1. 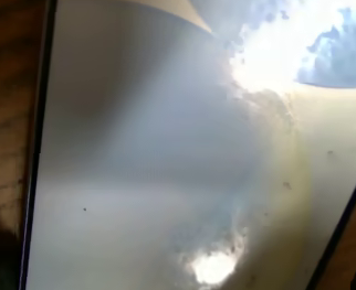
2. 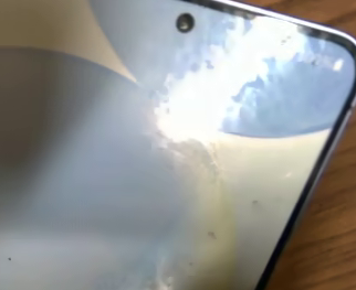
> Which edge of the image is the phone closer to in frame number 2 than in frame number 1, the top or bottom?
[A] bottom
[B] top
[A]
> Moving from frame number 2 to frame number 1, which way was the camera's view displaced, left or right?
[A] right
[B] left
[B]
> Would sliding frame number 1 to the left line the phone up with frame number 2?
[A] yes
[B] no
[A]
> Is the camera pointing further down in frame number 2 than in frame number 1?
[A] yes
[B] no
[B]
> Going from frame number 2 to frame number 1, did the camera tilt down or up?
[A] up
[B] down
[B]
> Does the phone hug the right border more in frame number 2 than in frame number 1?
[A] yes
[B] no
[B]
